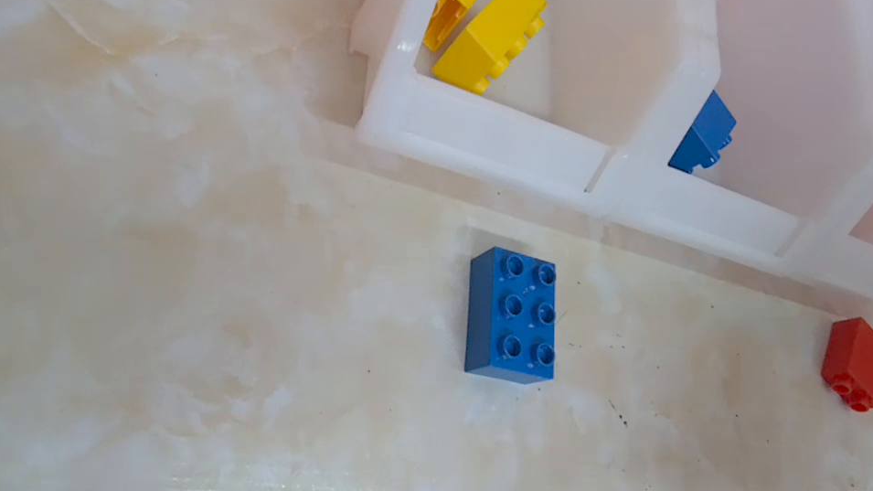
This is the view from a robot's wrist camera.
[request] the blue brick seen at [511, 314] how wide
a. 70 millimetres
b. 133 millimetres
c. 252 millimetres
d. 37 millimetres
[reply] d.
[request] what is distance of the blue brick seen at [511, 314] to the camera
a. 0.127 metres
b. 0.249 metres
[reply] b.
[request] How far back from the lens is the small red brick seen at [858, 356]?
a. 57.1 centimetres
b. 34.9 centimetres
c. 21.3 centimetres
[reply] b.
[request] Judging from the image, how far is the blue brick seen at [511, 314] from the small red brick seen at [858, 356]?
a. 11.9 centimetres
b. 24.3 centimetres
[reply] b.
